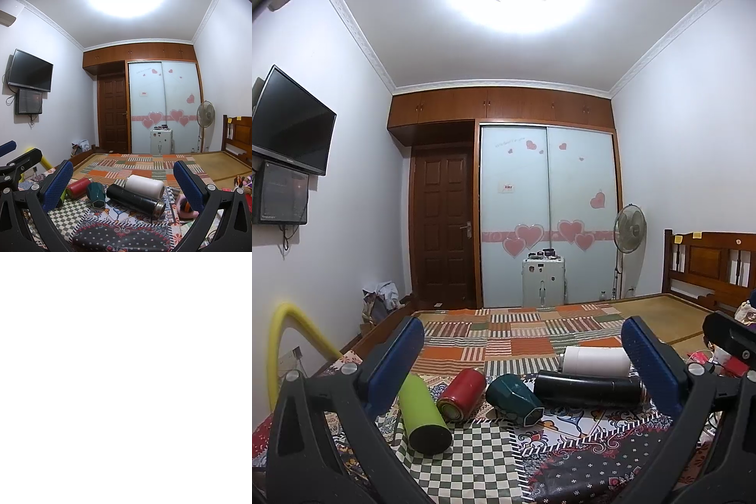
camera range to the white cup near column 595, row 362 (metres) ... 0.39
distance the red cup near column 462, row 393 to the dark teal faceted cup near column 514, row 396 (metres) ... 0.09
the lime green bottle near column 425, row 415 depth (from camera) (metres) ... 0.27
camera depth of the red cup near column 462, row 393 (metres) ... 0.35
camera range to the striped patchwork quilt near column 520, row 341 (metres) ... 1.06
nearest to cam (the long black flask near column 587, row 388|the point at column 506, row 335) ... long black flask near column 587, row 388
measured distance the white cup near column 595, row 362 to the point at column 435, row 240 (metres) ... 2.73
